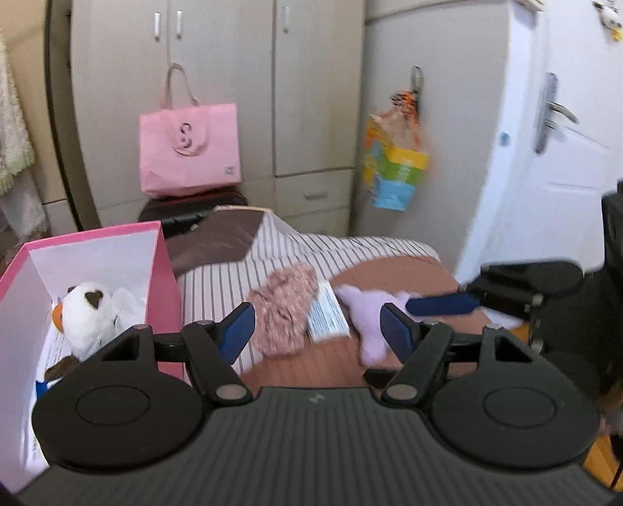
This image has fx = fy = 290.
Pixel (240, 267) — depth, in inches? Roughly 15.5 inches from the viewpoint.
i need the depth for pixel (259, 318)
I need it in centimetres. Looks like 28.2 centimetres.
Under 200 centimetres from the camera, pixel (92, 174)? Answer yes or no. yes
